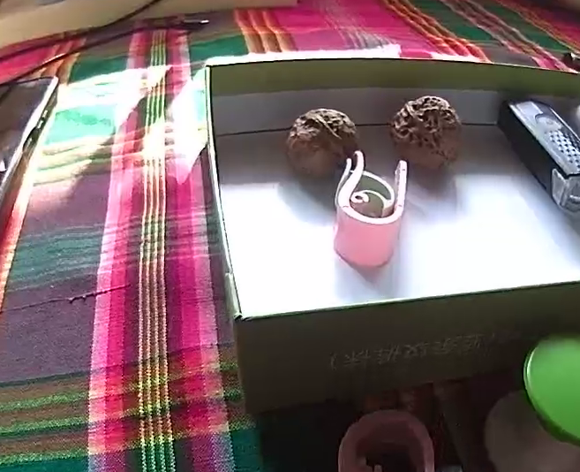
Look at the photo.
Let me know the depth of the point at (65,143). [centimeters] 24.4
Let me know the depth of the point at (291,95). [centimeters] 23.4
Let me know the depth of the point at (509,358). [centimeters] 13.8
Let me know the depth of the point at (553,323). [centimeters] 13.1
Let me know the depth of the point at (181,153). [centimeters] 23.2
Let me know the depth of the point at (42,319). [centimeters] 16.3
